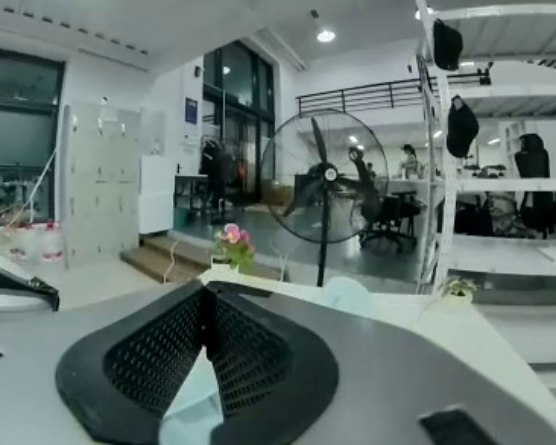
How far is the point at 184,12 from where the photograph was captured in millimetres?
1681

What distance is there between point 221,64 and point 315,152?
4615 millimetres

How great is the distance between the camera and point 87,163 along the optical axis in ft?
5.86

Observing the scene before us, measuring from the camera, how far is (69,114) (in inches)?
59.42

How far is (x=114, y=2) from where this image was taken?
48.10 inches

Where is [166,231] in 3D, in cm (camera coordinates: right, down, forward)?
(-149.4, 17.1, 290.8)

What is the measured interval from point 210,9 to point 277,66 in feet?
17.48

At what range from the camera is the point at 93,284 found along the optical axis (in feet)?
5.60

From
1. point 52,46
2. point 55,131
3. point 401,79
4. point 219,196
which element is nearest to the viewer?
point 52,46

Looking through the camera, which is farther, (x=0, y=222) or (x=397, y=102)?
(x=397, y=102)

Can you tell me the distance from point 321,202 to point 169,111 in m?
3.00

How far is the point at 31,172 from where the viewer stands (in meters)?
1.64

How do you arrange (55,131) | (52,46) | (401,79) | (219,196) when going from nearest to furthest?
(52,46)
(55,131)
(219,196)
(401,79)

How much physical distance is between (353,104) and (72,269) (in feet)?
25.87

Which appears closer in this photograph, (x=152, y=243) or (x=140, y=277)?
(x=140, y=277)

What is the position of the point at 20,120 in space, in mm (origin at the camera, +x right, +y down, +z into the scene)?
(-2947, -1063, 1391)

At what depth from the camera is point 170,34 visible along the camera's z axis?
6.618 ft

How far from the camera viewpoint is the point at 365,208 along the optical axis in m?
1.42

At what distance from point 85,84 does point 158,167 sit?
4.912 ft

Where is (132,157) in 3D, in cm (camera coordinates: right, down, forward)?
(-170.7, -74.0, 227.8)

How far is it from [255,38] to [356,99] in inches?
140.86

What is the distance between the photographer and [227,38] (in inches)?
79.13
